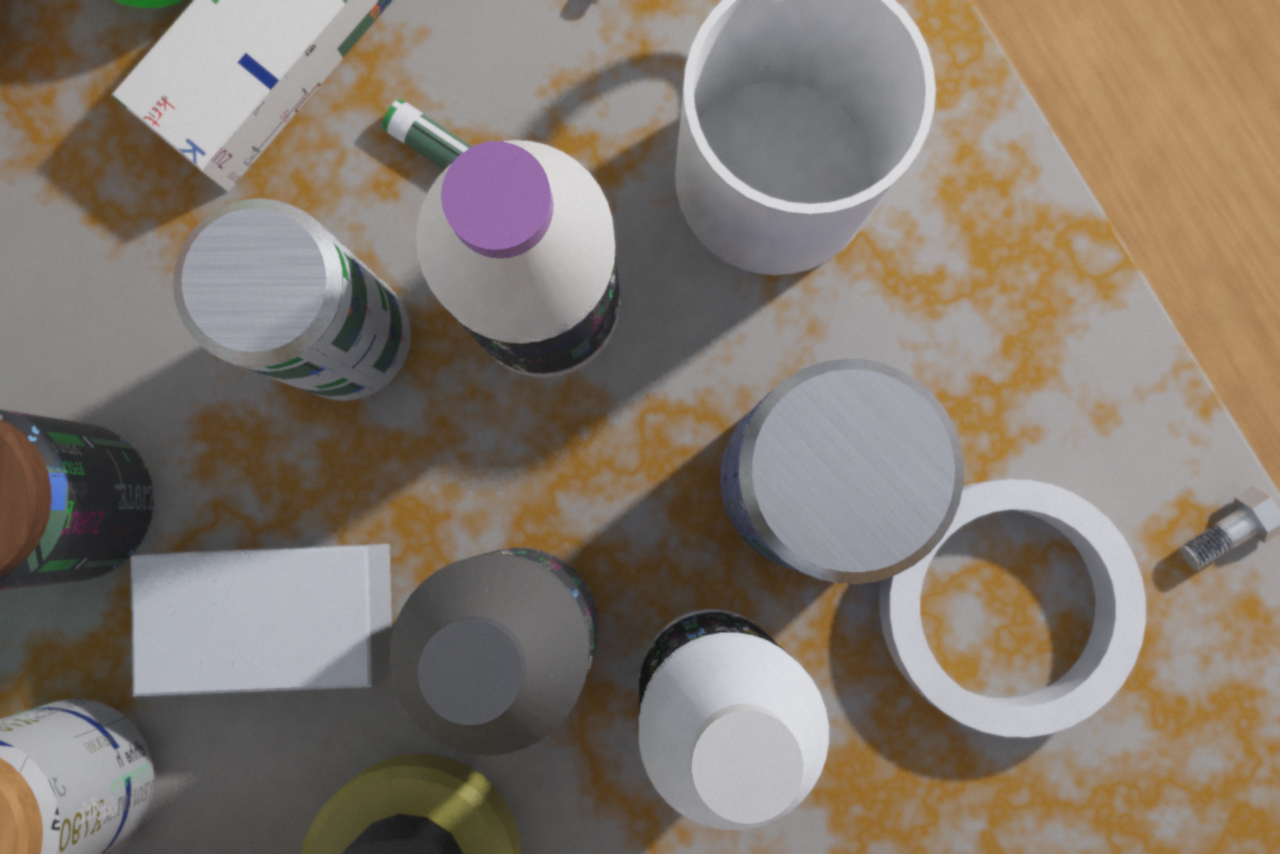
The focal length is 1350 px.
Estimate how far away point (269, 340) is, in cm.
41.8
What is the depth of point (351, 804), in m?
0.506
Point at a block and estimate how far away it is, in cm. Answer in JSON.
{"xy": [261, 619], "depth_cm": 50.0}
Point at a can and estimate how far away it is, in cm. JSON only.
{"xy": [289, 301], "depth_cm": 41.9}
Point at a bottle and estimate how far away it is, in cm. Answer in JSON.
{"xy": [523, 255], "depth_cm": 38.9}
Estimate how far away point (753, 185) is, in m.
0.553
